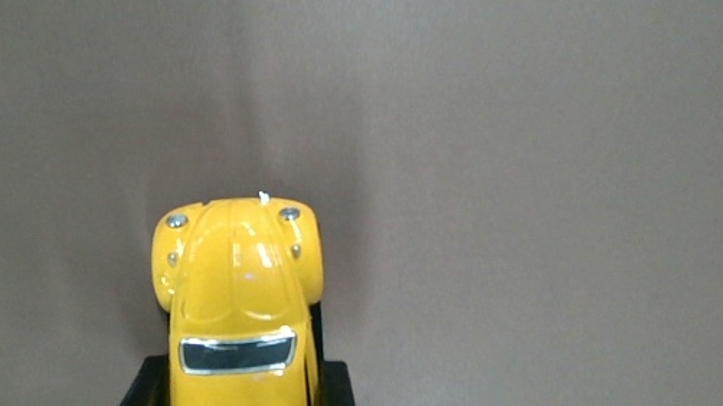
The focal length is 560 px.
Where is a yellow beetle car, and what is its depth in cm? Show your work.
Position in the image: (235, 264)
Endpoints: (170, 371), (317, 358)
Size in pixels = √((317 - 170)² + (371 - 358)²) = 148 px
True size ≈ 3.6 cm
Distance = focal length · true size / size in pixels = 560 · 3.6 / 148 = 13.6 cm
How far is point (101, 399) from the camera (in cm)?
17.1
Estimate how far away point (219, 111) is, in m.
0.167
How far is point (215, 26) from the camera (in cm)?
16.5
